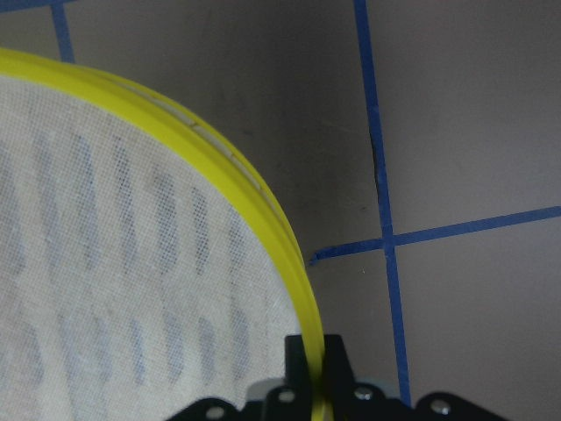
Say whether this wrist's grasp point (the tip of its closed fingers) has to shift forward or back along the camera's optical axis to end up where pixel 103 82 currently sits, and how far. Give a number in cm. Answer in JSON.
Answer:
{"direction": "back", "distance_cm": 3.9}

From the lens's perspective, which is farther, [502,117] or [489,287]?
[489,287]

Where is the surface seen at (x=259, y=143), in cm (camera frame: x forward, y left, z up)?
(33.7, 2.2, 5.4)

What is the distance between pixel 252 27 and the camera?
32.2 centimetres

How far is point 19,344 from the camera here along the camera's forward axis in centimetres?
16.8

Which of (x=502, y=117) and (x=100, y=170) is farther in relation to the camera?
(x=502, y=117)

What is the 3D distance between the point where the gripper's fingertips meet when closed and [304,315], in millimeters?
34

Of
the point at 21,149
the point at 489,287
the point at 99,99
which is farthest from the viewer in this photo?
the point at 489,287

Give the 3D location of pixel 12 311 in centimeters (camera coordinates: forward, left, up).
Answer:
(16.3, 11.1, -4.2)

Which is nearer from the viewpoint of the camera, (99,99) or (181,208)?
(99,99)

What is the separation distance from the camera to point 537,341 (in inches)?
15.24

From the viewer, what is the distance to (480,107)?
0.347m

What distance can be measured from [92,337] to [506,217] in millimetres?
344

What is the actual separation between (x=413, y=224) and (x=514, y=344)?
0.158 m

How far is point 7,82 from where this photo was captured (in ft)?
0.438

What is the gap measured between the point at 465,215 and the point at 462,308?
88mm

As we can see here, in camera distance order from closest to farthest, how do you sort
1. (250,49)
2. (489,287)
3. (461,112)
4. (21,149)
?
(21,149), (250,49), (461,112), (489,287)

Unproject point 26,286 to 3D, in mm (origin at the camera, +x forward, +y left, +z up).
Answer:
(160, 103, -31)

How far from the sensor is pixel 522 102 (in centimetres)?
34.9

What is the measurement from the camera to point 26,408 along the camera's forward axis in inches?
6.90

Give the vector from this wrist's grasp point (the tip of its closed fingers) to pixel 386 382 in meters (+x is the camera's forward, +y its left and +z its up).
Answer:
(0.222, -0.084, -0.105)

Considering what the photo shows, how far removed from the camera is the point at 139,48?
0.318 metres

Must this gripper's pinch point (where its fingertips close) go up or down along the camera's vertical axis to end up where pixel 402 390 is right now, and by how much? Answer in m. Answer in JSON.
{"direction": "down", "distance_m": 0.114}

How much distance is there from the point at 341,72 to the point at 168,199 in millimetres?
228

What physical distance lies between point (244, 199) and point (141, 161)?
0.048 meters

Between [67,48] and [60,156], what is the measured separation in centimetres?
21.8

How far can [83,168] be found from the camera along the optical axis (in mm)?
147
